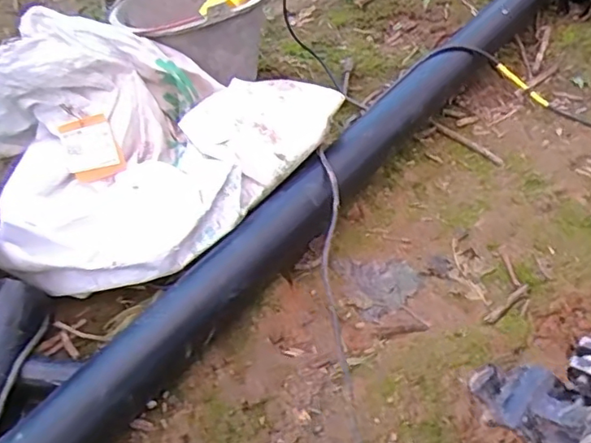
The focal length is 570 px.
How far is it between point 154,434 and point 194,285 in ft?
0.615

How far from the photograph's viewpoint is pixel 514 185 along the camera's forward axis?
100.9cm

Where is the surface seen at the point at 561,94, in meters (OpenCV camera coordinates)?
(0.565, -0.269, 1.177)

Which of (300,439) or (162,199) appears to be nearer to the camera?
(300,439)

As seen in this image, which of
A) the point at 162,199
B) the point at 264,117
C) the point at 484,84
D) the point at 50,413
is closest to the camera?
the point at 50,413

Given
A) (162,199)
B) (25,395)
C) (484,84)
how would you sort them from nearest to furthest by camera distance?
1. (25,395)
2. (162,199)
3. (484,84)

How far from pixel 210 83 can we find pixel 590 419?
0.851 metres

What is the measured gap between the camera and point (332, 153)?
94.4 cm

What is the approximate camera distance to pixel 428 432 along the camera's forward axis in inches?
28.04

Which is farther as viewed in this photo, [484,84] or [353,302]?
[484,84]

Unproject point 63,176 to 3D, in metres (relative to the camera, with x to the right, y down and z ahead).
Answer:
(-0.362, -0.070, 0.898)

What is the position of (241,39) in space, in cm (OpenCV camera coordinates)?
(-10.3, -34.4, 106.4)

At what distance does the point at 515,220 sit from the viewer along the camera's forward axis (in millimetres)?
945

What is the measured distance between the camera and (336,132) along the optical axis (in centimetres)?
115.5

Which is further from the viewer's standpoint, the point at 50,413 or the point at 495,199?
the point at 495,199

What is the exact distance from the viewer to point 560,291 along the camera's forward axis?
32.64 inches

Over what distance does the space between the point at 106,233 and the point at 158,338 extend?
166 mm

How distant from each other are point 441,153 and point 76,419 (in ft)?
2.546

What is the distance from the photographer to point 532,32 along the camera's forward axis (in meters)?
1.370

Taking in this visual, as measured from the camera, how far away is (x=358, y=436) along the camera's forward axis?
2.378 ft

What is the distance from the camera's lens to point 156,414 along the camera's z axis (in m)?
0.738

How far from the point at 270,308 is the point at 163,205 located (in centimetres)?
21.3

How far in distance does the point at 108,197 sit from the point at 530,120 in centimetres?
82.2
